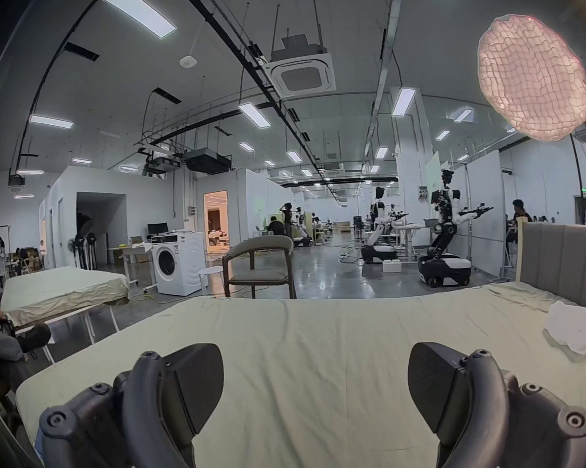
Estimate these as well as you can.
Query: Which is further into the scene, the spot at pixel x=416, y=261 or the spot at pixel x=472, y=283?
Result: The spot at pixel x=416, y=261.
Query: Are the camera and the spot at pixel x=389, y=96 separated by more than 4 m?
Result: Yes.
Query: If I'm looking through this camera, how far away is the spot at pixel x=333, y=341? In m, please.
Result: 0.60 m.
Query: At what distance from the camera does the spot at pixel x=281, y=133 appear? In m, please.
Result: 7.23 m.
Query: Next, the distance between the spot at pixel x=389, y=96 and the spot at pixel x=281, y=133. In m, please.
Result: 3.98 m.
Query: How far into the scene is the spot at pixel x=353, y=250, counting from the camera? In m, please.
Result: 5.65 m.
